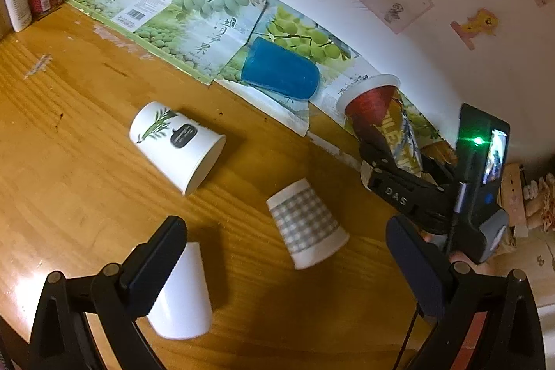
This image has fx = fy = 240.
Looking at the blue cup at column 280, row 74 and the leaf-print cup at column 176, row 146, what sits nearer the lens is the leaf-print cup.
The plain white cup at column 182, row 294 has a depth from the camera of 16.1 centimetres.
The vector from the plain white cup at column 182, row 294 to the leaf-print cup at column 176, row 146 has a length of 12.9 centimetres.
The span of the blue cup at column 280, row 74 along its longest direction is 10.7 centimetres.
